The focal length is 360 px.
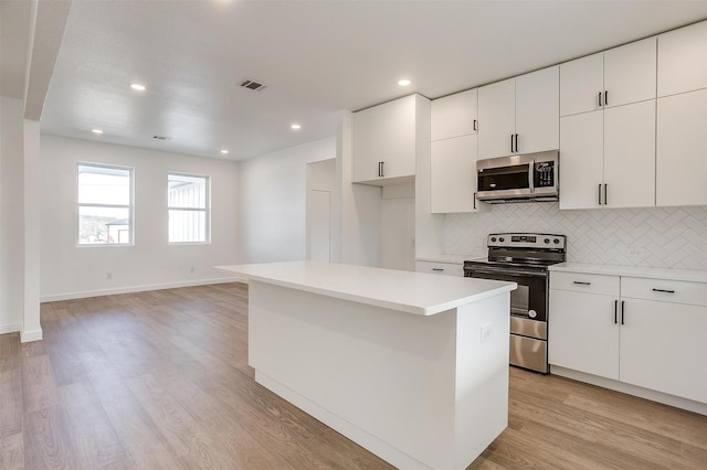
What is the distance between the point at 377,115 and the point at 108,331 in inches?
162

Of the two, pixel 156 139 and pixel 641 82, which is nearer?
pixel 641 82

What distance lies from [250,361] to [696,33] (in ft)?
13.5

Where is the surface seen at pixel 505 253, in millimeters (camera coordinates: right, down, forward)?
(1561, 187, 3654)

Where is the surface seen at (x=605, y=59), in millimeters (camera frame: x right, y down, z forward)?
(2056, -1435, 2896)

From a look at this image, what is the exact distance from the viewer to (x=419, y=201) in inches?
155

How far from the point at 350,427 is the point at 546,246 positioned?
8.23 ft

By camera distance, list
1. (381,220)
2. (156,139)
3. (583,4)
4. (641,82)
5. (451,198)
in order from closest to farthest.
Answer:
(583,4) → (641,82) → (451,198) → (381,220) → (156,139)

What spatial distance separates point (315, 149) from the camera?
20.2ft

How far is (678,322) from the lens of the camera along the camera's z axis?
2.44 metres

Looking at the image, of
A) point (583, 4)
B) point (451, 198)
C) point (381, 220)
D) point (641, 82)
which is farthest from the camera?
point (381, 220)

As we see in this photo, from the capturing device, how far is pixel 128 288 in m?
6.68

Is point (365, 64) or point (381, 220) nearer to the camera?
point (365, 64)

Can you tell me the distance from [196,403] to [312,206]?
14.1 ft

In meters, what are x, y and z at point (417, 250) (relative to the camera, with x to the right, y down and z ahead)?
(0.71, 0.18, 3.95)

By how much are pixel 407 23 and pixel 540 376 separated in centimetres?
304

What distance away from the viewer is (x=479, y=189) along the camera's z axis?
3.60 m

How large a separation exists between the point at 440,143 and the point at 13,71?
4.41 m

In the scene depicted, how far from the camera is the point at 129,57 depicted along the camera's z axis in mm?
3055

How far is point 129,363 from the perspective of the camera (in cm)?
328

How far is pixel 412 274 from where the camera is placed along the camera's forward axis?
2490mm

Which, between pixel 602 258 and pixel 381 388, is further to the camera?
pixel 602 258

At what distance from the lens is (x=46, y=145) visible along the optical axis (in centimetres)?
580
